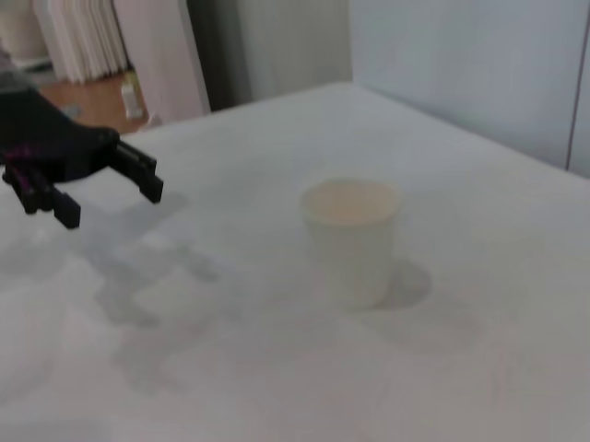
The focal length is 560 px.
What depth does the camera see the spot at pixel (102, 174) at? In centimeters, please. Round it. Write numbers in words.
Answer: Sixty-nine centimetres
Give an estimate of the distance between the spot at pixel (541, 89) and the spot at pixel (69, 49). In centimeters, please. Round it. Write numbers in words.
Answer: Three hundred seventy-nine centimetres
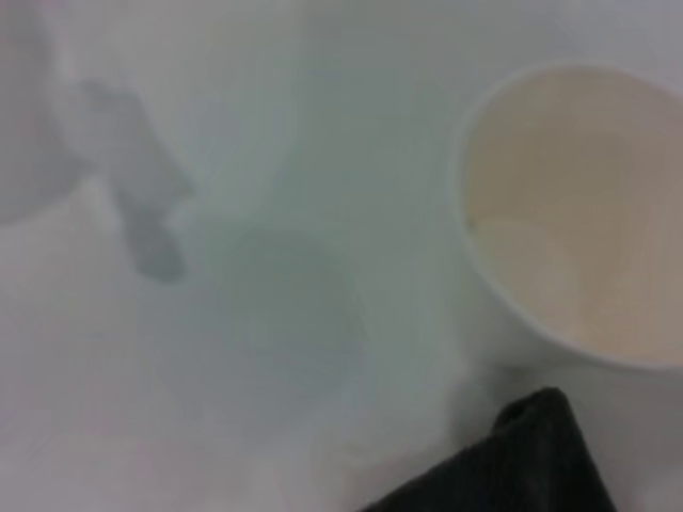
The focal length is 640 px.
What depth does the camera see the spot at pixel (599, 266) at? In centimeters, please. Round it. Write numbers in words.
Answer: Twenty-three centimetres
Give an estimate of the distance between the spot at pixel (12, 424) and the spot at pixel (599, 266). In centimeters, please. Round it. Write numbers in words.
Answer: Twenty centimetres
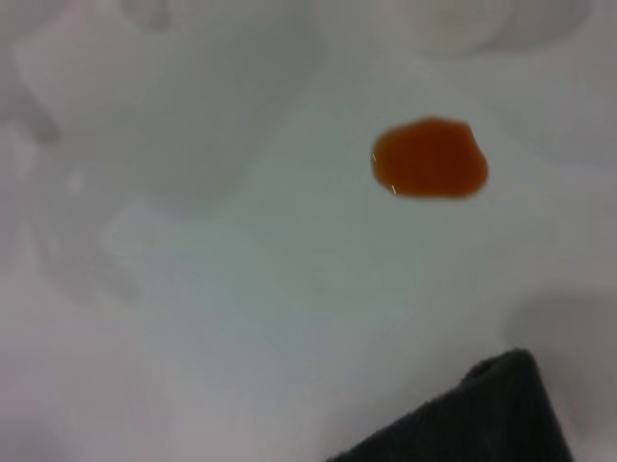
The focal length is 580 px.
What depth does the camera see the spot at pixel (566, 38) at? In centimeters, please. Round it. Write numbers in words.
Answer: Twenty-four centimetres
Give an estimate of the distance between the spot at pixel (566, 38) and the spot at pixel (545, 136). In centimeters, please. Round it. Write numbers in words.
Answer: Four centimetres
